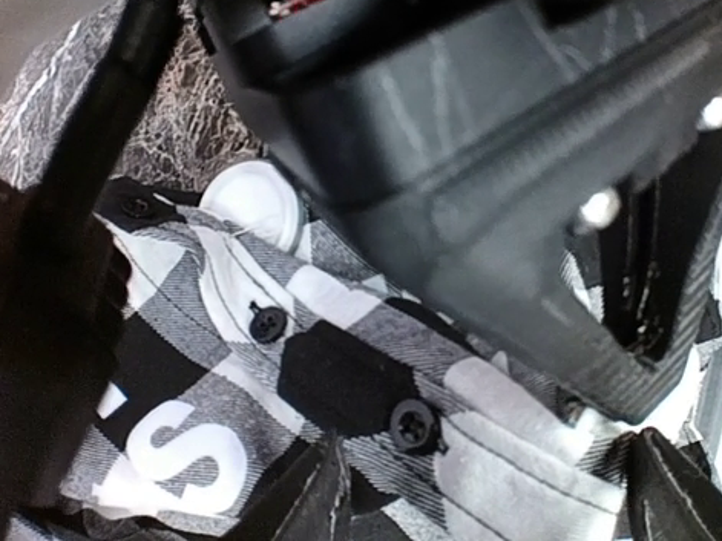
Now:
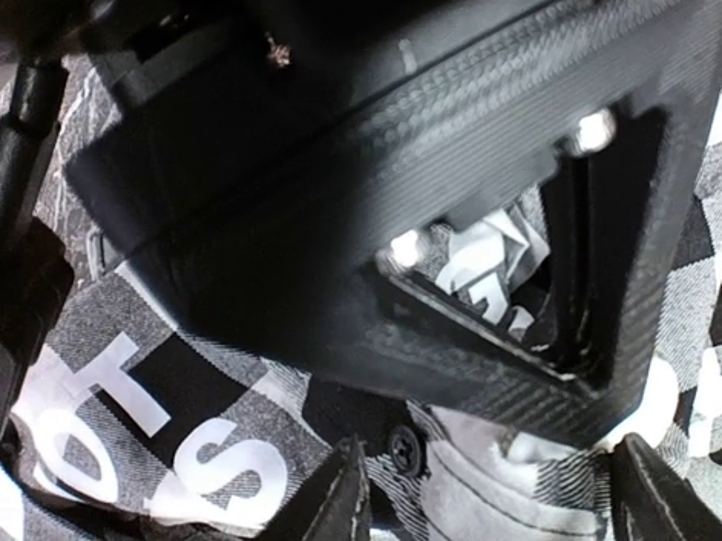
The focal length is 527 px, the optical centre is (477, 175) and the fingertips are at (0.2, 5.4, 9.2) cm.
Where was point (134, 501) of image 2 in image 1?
[82, 487]
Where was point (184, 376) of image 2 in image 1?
[143, 356]
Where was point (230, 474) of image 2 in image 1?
[186, 460]
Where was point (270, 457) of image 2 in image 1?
[229, 443]
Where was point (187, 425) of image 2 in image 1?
[143, 407]
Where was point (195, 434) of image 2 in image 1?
[150, 416]
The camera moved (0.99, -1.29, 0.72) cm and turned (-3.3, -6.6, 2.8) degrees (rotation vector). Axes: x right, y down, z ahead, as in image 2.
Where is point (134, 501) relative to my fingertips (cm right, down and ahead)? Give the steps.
Match in image 1: (82, 487)
Lens distortion: too large to triangulate
Depth by eye ≈ 13.0 cm
Right of the camera ≈ -11.9 cm
Down from the camera ≈ 11.3 cm
From the fingertips = (right, down, depth) − fingertips = (-11.9, 11.3, 13.0) − (0.2, 5.4, 9.2) = (-12.1, 5.9, 3.8) cm
Between the fingers? no
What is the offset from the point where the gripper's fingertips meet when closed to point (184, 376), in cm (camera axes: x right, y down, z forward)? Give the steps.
Match in image 1: (143, 356)
Lens distortion: too large to triangulate
Depth by eye ≈ 14.6 cm
Right of the camera ≈ -9.6 cm
Down from the camera ≈ 6.6 cm
From the fingertips = (right, down, depth) − fingertips = (-9.6, 6.6, 14.6) − (0.2, 5.4, 9.2) = (-9.8, 1.2, 5.4) cm
Between the fingers? no
